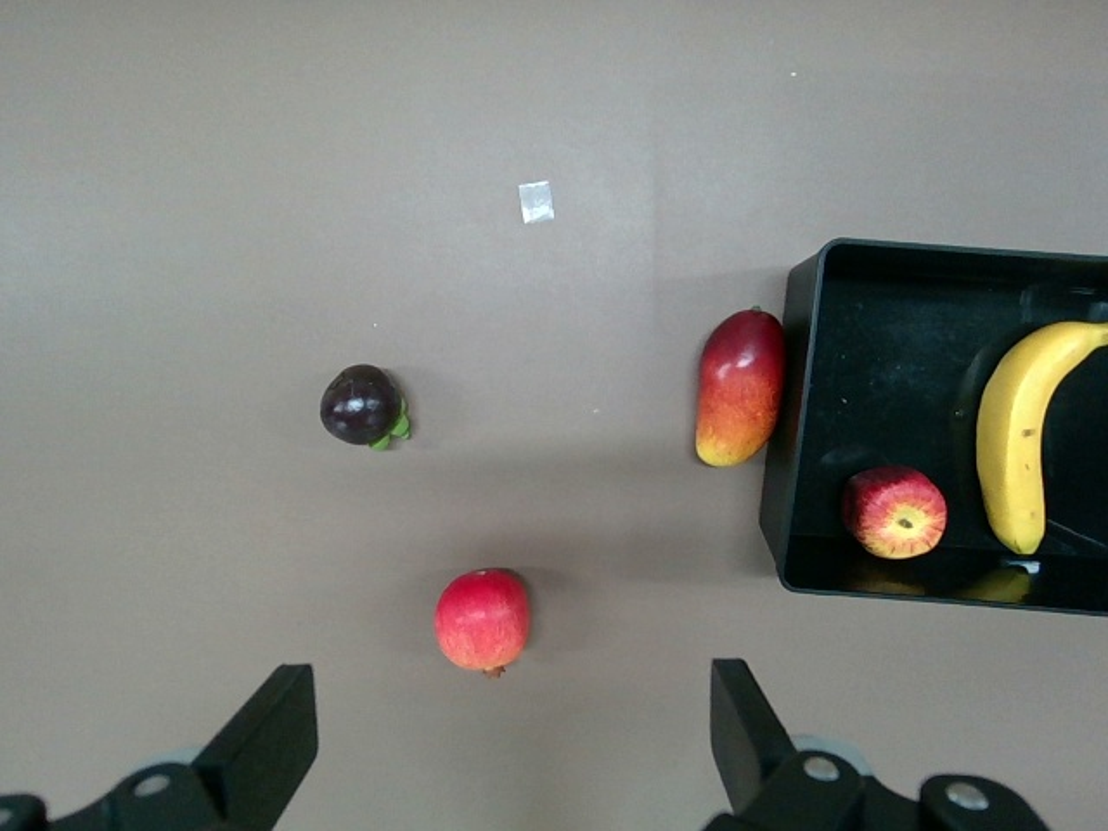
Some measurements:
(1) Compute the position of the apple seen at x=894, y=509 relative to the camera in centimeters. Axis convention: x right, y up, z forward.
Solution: (24.7, -6.4, 49.2)
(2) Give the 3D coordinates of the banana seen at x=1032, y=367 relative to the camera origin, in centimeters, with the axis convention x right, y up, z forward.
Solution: (35.4, 4.1, 49.8)
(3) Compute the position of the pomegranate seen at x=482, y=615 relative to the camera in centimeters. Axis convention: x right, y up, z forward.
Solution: (-6.0, -15.0, 52.1)
